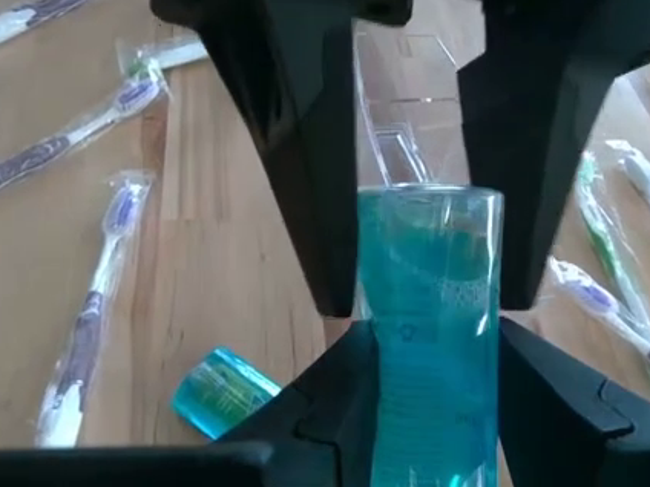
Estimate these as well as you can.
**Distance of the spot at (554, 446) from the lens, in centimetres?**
7 cm

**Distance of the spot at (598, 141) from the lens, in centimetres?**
38 cm

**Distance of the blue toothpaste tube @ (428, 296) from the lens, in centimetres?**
9 cm

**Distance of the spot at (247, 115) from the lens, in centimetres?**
10 cm

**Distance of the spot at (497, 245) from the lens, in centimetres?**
9 cm

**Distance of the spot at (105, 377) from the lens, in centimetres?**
24 cm

